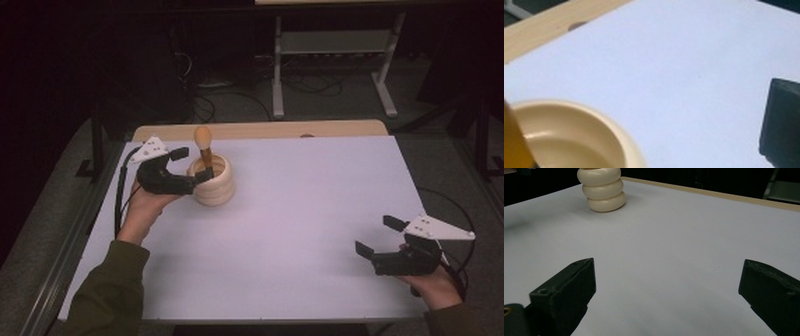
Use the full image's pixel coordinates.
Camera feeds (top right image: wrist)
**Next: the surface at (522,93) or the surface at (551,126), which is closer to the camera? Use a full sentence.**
Of the surface at (522,93) and the surface at (551,126), nearest the camera position is the surface at (551,126).

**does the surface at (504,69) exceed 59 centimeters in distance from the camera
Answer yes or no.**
No.

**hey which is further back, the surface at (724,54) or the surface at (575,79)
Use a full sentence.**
Ranking the surface at (724,54) and the surface at (575,79) by depth, the farther comes out as the surface at (724,54).

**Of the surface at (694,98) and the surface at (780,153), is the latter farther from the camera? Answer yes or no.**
No.

